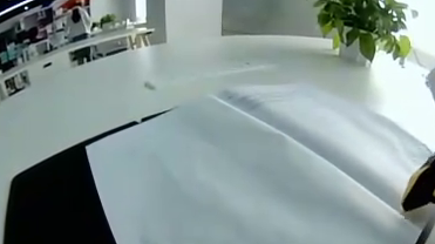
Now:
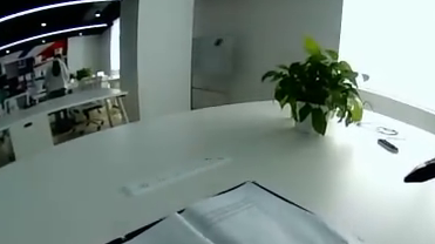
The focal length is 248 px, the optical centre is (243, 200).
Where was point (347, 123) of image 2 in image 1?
[395, 57]
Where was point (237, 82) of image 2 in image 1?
[271, 25]
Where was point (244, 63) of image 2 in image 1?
[278, 7]
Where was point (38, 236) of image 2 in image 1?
[34, 135]
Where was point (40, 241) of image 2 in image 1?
[36, 139]
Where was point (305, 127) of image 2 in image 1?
[351, 52]
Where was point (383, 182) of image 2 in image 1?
out of view
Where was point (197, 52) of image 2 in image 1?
out of view
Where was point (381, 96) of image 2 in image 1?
[422, 51]
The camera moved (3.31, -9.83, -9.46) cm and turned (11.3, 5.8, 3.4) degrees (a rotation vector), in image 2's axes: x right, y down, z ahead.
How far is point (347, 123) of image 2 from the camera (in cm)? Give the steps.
Match in image 1: (395, 57)
Lens distortion: too large to triangulate
Depth ≈ 91.2 cm
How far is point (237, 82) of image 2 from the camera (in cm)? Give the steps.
Match in image 1: (271, 25)
Lens distortion: too large to triangulate
Depth ≈ 312.0 cm
